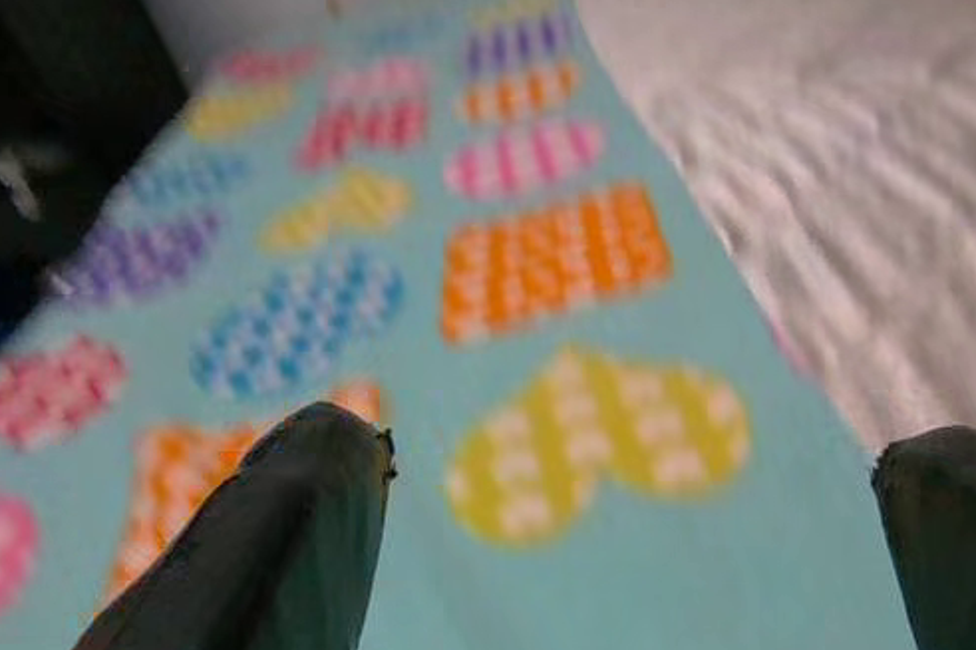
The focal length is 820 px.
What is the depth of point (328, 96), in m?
0.891
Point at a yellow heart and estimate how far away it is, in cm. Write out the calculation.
Location: (601, 442)
Endpoints: (445, 477), (737, 390)
Apparent size = sqrt((737 - 445)^2 + (477 - 390)^2) = 305 px
Physical size: about 13.2 cm
Depth = focal length * physical size / apparent size = 820 * 13.2 / 305 = 35.5 cm
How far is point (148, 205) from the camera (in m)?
0.749
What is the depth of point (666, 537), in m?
0.300
